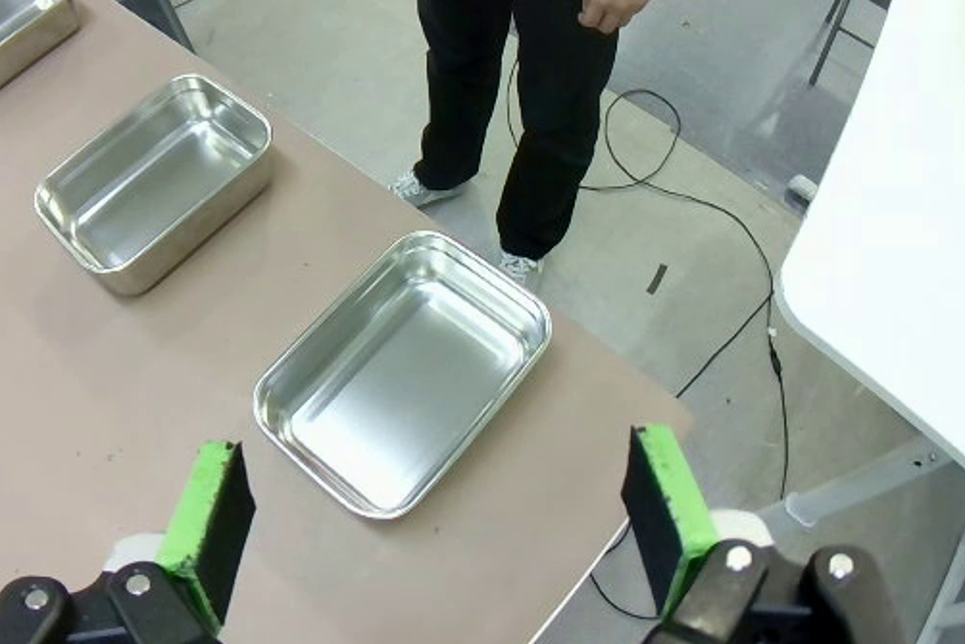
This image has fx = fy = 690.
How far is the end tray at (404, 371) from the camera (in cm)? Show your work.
Actual size: about 18.8 cm
Edge pixels: (310, 474), (495, 268)
Size in the image = sqrt((495 - 310)^2 + (474 - 268)^2) = 277 px
Depth = focal length * actual size / size in the image = 690 * 18.8 / 277 = 46.8 cm
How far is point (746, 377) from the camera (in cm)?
140.5
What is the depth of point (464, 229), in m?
1.60
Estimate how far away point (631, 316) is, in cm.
149.3
